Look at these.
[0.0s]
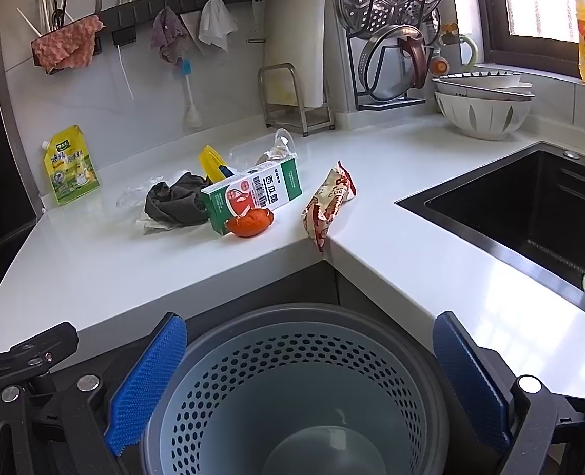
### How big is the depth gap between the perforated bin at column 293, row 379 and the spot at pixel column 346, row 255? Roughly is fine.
About 8 centimeters

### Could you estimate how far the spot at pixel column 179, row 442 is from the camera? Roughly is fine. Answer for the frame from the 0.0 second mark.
About 26 centimeters

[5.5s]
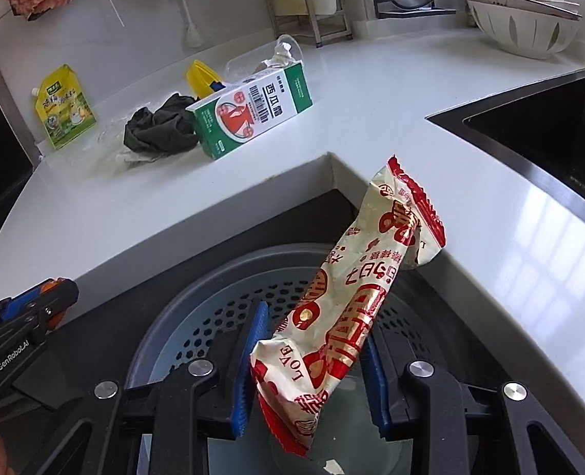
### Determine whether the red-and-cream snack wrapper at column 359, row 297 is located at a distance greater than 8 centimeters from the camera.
Yes

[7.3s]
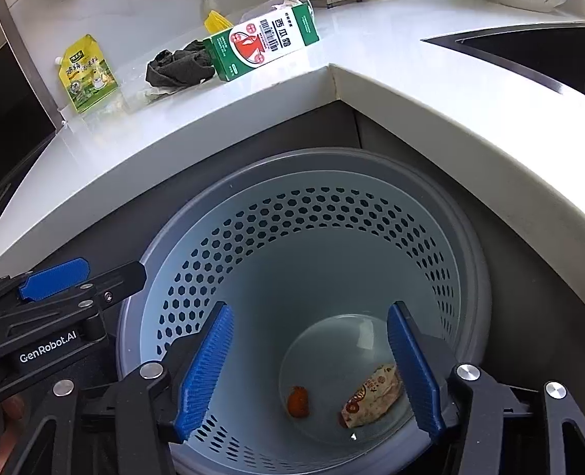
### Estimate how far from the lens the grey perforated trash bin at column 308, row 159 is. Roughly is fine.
About 27 centimeters

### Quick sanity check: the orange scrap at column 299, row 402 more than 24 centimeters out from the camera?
Yes

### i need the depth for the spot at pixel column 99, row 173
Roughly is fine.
About 24 centimeters

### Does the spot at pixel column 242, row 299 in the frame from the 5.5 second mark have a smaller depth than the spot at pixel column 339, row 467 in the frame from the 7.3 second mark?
No

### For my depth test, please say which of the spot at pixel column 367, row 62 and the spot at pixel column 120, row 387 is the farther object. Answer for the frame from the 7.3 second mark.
The spot at pixel column 367, row 62

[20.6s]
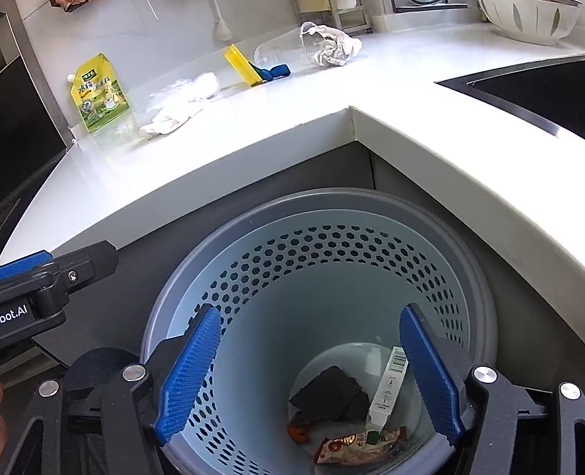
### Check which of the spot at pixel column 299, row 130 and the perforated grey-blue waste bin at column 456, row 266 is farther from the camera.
The spot at pixel column 299, row 130

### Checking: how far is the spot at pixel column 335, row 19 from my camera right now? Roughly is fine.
About 52 centimeters

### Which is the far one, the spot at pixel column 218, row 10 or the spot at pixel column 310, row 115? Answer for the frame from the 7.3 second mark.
The spot at pixel column 218, row 10

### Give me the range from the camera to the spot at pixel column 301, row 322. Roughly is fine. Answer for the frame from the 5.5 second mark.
About 11 centimeters

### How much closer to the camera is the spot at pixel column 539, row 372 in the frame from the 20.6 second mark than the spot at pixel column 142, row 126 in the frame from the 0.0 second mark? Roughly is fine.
55 centimeters

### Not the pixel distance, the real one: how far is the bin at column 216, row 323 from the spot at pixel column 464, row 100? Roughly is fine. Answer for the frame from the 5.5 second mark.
About 33 centimeters

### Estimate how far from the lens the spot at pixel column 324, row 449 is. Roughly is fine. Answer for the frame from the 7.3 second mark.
About 31 centimeters

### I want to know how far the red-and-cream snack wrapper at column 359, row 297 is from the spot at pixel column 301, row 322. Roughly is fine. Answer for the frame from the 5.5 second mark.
About 2 centimeters

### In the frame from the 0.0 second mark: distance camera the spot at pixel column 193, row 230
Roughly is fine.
About 37 centimeters

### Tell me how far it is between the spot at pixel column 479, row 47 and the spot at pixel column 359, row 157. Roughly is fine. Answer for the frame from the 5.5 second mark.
About 40 centimeters

